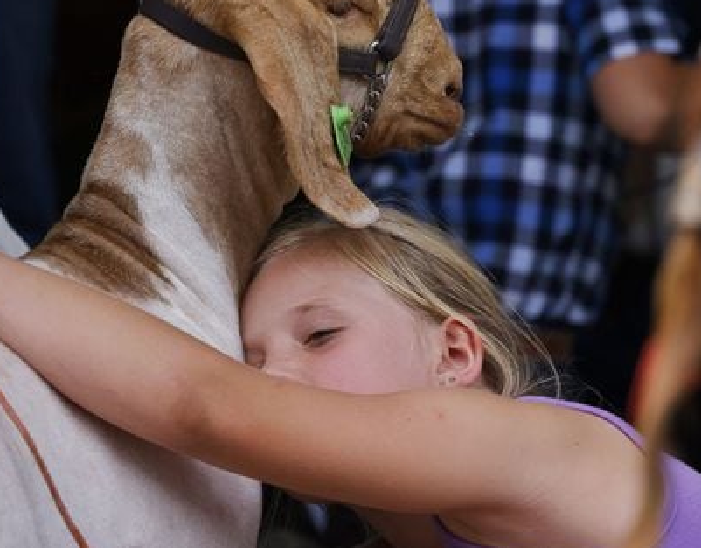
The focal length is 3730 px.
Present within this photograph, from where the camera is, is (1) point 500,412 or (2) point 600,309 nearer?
(1) point 500,412

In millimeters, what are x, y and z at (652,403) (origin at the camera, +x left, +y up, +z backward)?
(-197, -84, -2431)

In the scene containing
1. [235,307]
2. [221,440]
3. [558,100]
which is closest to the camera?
[221,440]

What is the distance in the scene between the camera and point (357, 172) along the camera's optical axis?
742 cm

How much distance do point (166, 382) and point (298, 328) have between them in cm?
77

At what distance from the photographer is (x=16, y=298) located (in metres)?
3.90

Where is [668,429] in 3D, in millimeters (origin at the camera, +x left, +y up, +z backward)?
(-213, -104, -2499)

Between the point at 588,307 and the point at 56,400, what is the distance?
3.22m

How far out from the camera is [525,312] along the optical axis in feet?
22.6

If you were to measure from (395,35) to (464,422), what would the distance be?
2.81 ft

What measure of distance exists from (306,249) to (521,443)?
80 cm

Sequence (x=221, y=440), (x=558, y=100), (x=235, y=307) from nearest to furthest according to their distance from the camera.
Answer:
(x=221, y=440)
(x=235, y=307)
(x=558, y=100)

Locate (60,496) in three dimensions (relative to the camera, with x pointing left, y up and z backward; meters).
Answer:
(0.30, -0.23, -3.82)

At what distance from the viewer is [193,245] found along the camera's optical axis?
4441 millimetres

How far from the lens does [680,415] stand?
2938 millimetres

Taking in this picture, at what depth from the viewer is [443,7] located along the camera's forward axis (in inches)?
277

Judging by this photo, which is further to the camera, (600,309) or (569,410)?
(600,309)

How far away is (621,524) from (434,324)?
0.68 metres

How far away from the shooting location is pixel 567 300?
6979 mm

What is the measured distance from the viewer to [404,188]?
7.09 metres

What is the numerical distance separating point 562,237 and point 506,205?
123 millimetres

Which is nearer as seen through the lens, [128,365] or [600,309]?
[128,365]

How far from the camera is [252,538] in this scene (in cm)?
436
